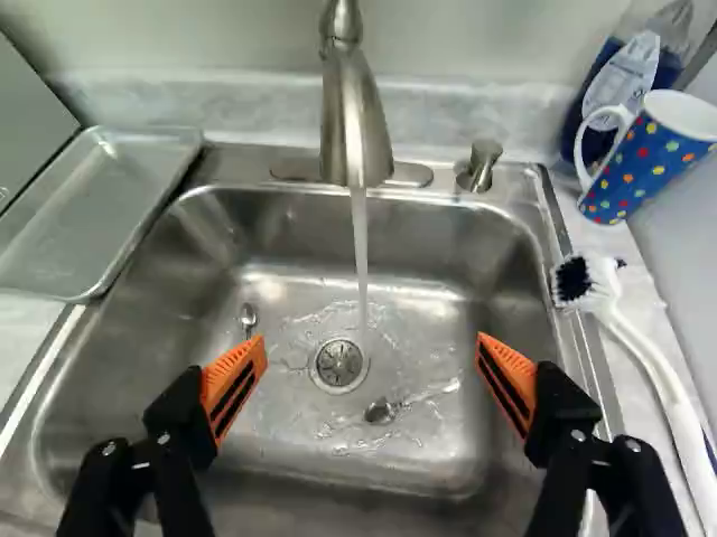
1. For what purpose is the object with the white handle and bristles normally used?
It is normally used for scrubbing dishes and other surfaces clean.
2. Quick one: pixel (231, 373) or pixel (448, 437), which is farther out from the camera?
pixel (448, 437)
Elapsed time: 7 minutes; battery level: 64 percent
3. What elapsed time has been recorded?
7 minutes
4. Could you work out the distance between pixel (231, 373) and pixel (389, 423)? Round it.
15 inches
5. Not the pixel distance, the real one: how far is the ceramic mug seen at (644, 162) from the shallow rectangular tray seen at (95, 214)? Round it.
28 inches
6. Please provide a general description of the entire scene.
A stainless steel sink is shown with water running from the faucet and two spoons lying in the basin. A shallow metal tray rests to the left, while a blue mug with colorful dots and a white-handled brush are on the right. Two orange and black gripper fingers extend into view from the lower part of the picture.
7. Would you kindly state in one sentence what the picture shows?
The picture shows a robotic gripper positioned over a metal kitchen sink with the faucet running.
